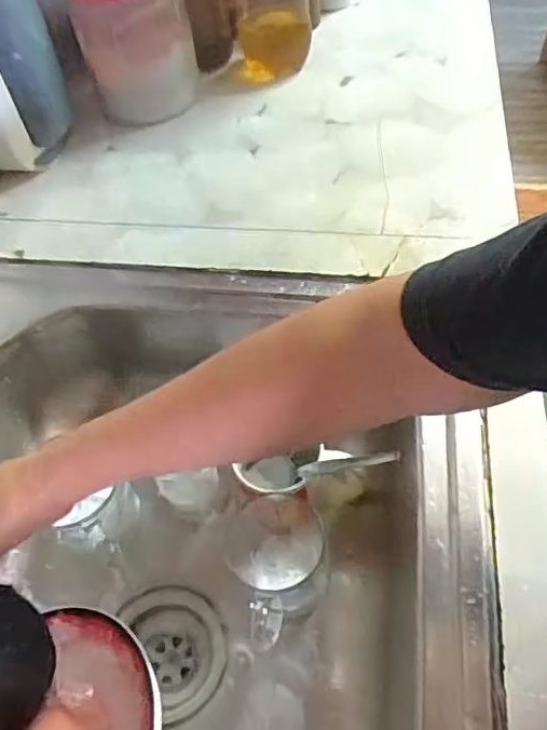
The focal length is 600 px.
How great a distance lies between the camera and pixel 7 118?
2.208 feet

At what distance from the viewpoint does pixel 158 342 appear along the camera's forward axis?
59.8 cm

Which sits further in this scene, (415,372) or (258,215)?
(258,215)

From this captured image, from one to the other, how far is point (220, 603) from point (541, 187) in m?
1.74

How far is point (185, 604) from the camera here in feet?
1.86

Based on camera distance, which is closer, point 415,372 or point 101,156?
point 415,372

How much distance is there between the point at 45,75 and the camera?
674 millimetres

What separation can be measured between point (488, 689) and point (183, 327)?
0.39 meters

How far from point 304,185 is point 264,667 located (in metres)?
0.49

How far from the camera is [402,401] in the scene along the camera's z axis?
0.33m

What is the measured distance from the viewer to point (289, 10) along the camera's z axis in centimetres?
80.3

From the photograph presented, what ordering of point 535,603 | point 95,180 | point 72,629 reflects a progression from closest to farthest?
point 535,603 → point 72,629 → point 95,180

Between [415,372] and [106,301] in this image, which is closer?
[415,372]

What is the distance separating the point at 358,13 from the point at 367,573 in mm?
868

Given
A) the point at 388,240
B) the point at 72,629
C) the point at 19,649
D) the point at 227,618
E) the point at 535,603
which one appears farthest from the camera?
the point at 388,240

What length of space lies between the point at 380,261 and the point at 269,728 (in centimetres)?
42.0

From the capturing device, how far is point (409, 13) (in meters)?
1.00

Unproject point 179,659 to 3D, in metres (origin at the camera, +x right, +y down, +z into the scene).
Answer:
(-0.086, 0.269, 0.564)

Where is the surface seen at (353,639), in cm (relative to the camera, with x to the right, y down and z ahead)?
(6.8, 23.2, 51.5)

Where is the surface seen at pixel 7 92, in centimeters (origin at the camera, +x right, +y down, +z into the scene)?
(-29.1, -29.8, 65.3)

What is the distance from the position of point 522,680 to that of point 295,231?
1.420 feet

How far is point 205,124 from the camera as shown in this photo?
759 mm

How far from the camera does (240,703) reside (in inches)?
19.78
